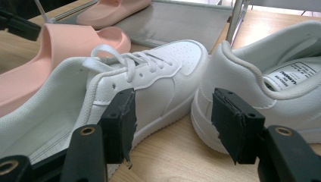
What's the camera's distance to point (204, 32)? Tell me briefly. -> Relative to the camera, point (204, 32) sits at a depth of 36.6 centimetres.
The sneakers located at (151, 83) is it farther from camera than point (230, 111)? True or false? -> true
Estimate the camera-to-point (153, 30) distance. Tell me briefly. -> In camera coordinates, point (153, 30) has a depth of 38.5 centimetres.
